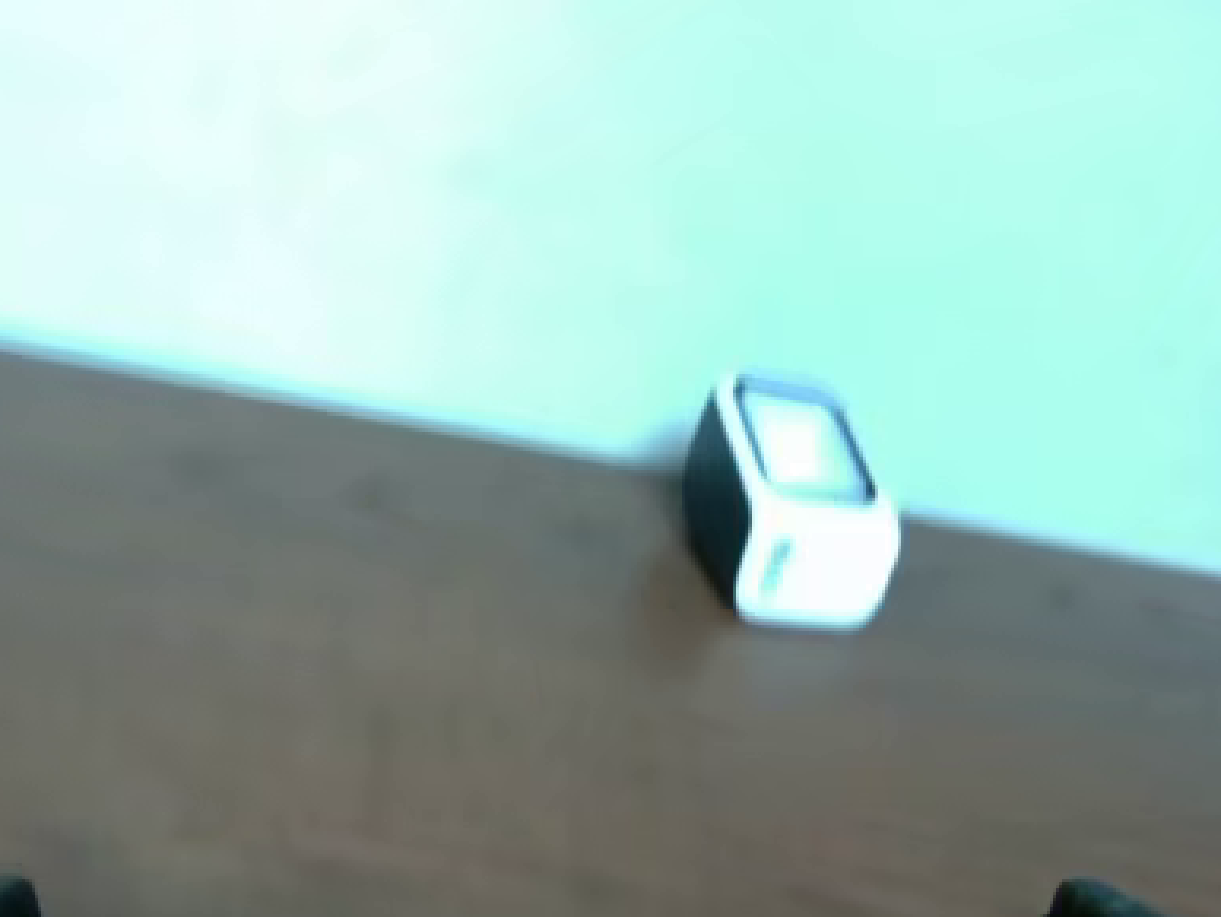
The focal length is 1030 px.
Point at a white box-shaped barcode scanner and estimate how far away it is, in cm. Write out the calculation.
Position in the image: (788, 506)
Endpoints: (682, 493), (897, 512)
Size in the image = sqrt((897 - 682)**2 + (512 - 493)**2) = 216 px
Physical size ~ 11.2 cm
Depth = focal length * physical size / size in the image = 1030 * 11.2 / 216 = 53.4 cm
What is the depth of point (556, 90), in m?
0.516
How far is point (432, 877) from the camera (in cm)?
32.8
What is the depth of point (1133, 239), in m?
0.609
